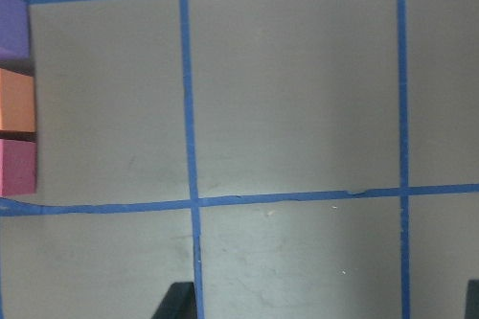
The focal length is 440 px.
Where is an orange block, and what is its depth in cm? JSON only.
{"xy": [8, 90], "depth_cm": 46.1}
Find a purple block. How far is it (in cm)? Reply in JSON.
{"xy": [6, 11], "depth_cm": 46.0}
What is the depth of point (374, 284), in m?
0.500
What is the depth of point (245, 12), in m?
0.483
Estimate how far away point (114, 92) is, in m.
0.485
